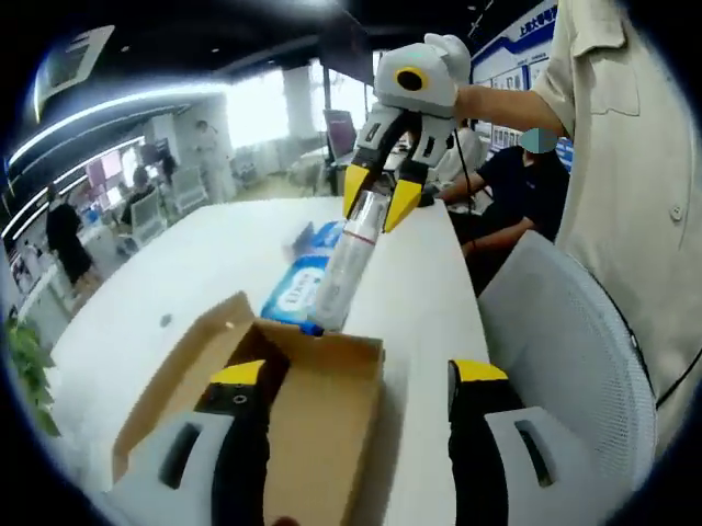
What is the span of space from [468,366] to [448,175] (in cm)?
169.2

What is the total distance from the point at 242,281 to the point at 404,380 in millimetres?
382

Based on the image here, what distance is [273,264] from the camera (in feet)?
1.664

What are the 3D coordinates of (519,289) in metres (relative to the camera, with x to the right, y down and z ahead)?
(0.247, 0.045, 0.295)

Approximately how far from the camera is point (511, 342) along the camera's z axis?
282mm

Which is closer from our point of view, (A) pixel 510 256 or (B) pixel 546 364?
(B) pixel 546 364

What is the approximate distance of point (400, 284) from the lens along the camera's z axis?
1.401 ft

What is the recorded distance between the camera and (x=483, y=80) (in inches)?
103.91

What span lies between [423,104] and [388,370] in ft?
1.020

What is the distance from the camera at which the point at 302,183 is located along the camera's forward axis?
2533 millimetres

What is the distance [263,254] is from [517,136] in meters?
2.964

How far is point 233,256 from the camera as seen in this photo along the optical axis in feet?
1.792

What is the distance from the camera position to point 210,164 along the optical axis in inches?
120.18

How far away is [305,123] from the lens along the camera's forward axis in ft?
13.791

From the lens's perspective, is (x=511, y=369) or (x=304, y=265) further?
(x=304, y=265)

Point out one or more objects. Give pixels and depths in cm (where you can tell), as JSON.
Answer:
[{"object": "white mesh chair", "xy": [570, 329]}, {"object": "beige shirt", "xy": [625, 132]}, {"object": "blue-and-white pack", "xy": [294, 287], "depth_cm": 37.3}, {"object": "brown cardboard shoe box", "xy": [329, 416], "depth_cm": 22.6}]

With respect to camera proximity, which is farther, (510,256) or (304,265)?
(304,265)

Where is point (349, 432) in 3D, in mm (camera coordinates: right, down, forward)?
(-12, 193, 209)
